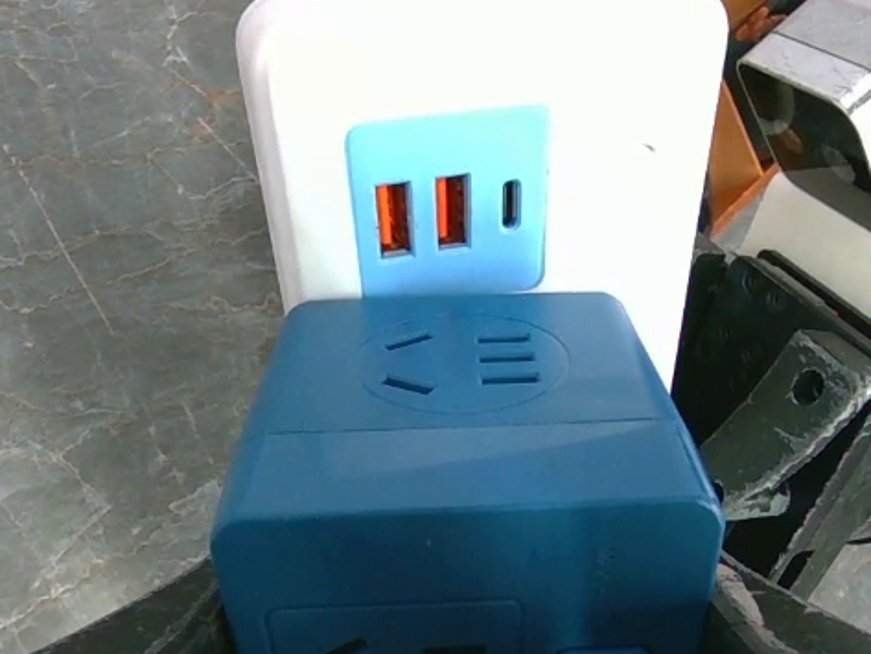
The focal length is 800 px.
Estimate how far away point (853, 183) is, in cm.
17.4
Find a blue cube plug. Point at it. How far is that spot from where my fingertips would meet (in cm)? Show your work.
Where the fingertips would meet: at (471, 528), depth ~ 14.9 cm
Blue cube plug: at (472, 522), depth ~ 8.9 cm
Ahead = object depth - fingertip depth = 8.9 - 14.9 = -6.0 cm
Right of the fingertips ~ 0.1 cm
Down from the fingertips ~ -0.8 cm
Total distance = sqrt(ahead**2 + right**2 + down**2) = sqrt((-6.0)**2 + 0.1**2 + (-0.8)**2) = 6.1 cm
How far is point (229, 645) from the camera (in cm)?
10.0
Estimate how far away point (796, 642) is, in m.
0.086
